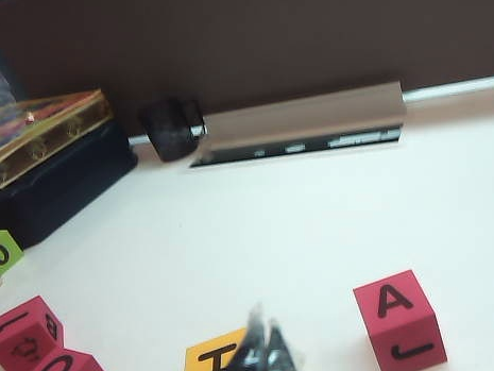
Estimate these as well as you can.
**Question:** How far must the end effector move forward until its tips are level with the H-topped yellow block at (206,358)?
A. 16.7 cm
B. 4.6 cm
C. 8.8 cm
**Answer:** A

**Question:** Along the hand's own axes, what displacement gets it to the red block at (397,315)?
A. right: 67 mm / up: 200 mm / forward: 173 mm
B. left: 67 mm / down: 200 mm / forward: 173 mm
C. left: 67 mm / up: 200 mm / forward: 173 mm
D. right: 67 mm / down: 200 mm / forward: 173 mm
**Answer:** D

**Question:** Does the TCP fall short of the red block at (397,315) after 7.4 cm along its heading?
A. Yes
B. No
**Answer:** A

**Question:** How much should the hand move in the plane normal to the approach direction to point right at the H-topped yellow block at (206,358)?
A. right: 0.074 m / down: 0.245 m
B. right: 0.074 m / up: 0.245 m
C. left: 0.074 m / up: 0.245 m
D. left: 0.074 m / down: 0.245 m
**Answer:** D

